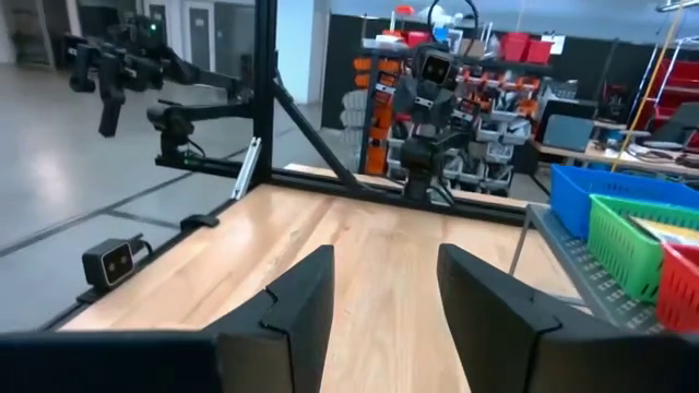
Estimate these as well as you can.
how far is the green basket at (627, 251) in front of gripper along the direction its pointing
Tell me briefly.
16.2 cm or so.
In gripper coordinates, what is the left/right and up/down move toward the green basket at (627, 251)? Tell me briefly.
You'd move 22.0 cm right and 8.9 cm down.
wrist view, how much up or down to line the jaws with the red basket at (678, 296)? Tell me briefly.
Move 9.8 cm down.
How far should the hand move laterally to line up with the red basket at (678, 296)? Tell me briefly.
For the red basket at (678, 296): 22.3 cm right.
